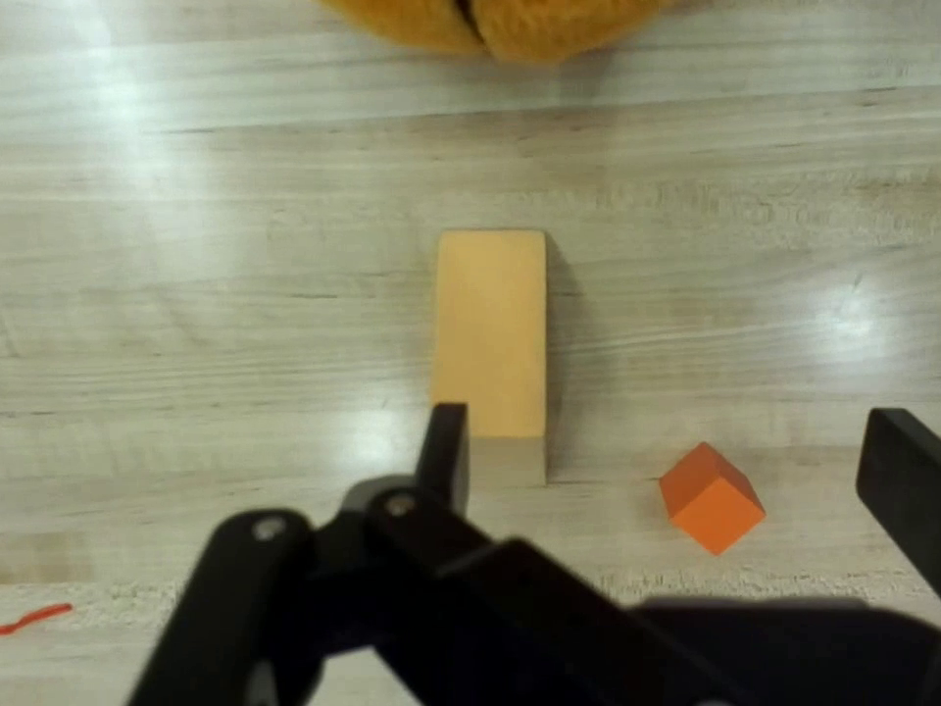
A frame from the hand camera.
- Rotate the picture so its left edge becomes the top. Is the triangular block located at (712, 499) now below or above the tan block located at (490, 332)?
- below
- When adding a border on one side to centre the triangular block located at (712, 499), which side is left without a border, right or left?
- left
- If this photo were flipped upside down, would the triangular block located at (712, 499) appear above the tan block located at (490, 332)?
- yes
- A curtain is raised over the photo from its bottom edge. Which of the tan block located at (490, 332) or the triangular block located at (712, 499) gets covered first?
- the triangular block
